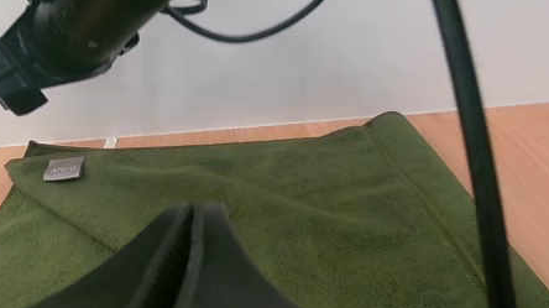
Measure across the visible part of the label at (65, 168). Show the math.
Real span ≈ 3.3 cm
Edge pixels: (45, 171), (82, 167)
Apparent span = √((82 − 45)² + (171 − 167)²) = 37 px
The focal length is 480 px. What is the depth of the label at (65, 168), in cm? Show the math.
Depth = focal length × real span / apparent span = 480 × 3.3 / 37 = 42.8 cm
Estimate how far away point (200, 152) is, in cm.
45.7
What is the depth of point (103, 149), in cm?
47.0
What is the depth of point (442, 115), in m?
0.491
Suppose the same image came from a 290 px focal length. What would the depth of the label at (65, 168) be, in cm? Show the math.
Depth = focal length × real span / apparent span = 290 × 3.3 / 37 = 25.9 cm
